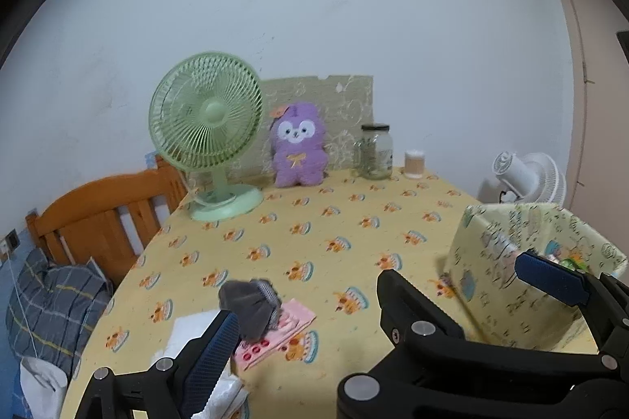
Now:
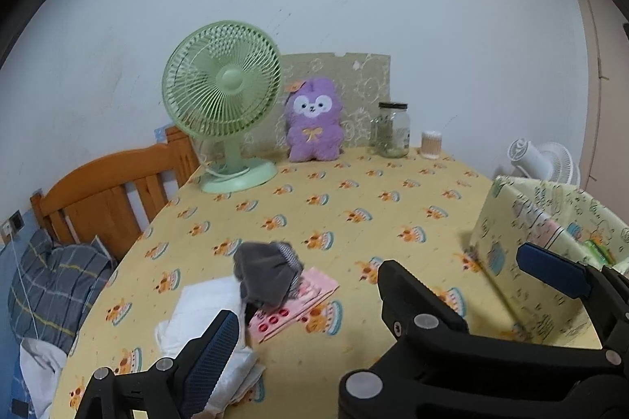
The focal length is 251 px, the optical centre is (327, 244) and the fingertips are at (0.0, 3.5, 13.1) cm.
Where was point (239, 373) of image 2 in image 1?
[226, 397]
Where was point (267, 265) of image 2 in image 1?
[248, 303]
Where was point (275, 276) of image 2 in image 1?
[255, 312]
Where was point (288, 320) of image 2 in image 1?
[269, 349]
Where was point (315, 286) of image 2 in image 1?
[293, 317]
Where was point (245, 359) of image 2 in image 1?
[231, 385]
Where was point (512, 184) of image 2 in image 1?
[482, 213]
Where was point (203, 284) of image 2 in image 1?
[193, 315]
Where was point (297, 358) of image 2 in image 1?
[276, 384]
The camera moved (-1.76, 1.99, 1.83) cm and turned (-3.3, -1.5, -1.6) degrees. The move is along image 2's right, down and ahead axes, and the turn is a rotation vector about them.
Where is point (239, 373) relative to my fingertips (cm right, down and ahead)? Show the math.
Match in image 1: (226, 397)
Lens distortion: too large to triangulate
Depth ≈ 14.7 cm
Right of the camera ≈ -6.0 cm
Down from the camera ≈ 8.7 cm
From the fingertips = (right, down, depth) − fingertips = (-6.0, 8.7, 14.7) − (0.0, 3.5, 13.1) = (-6.0, 5.2, 1.6) cm
Between the fingers? no
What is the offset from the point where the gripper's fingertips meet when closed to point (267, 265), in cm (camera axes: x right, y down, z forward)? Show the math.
Match in image 1: (248, 303)
Lens distortion: too large to triangulate
Depth ≈ 19.1 cm
Right of the camera ≈ -4.7 cm
Down from the camera ≈ 1.7 cm
From the fingertips = (right, down, depth) − fingertips = (-4.7, 1.7, 19.1) − (0.0, 3.5, 13.1) = (-4.7, -1.8, 6.0) cm
Between the fingers? no
